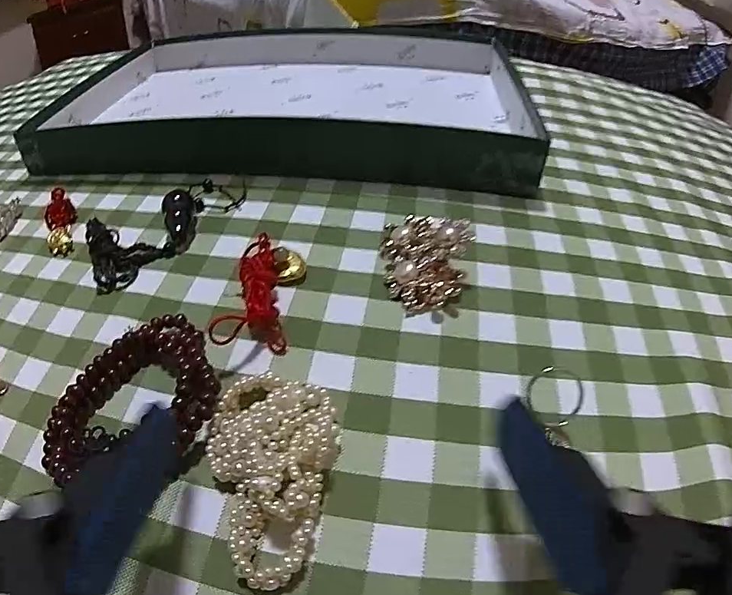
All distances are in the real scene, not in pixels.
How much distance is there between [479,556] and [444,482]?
0.025m

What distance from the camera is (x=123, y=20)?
5.516ft

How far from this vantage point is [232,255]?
0.654 feet

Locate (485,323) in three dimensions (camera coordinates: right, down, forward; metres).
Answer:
(0.045, 0.010, 0.174)

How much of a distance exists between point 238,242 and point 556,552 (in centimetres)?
17.8

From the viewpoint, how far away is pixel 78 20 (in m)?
1.553

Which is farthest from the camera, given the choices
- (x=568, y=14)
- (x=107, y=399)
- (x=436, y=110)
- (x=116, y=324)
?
(x=568, y=14)

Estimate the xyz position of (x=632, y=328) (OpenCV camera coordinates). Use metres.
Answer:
(0.111, 0.013, 0.173)

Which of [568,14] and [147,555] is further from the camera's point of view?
[568,14]

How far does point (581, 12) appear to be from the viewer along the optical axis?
2.423ft

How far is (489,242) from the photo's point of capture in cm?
20.9

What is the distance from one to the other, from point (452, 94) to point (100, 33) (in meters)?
2.124

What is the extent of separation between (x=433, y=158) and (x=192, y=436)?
0.560 feet

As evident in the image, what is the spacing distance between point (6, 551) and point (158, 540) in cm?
6.5

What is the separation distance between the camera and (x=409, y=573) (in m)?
0.109

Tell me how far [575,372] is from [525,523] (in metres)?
0.061

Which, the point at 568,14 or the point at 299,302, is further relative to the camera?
the point at 568,14

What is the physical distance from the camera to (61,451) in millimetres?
118

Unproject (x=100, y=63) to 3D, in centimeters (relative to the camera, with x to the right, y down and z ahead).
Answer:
(-31.3, -28.0, 44.4)

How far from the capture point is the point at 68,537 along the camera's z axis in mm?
61

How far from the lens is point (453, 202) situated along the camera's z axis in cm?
23.2

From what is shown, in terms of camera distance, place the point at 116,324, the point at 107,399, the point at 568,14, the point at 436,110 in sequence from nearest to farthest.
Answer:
the point at 107,399 < the point at 116,324 < the point at 436,110 < the point at 568,14

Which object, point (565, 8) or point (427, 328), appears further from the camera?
point (565, 8)
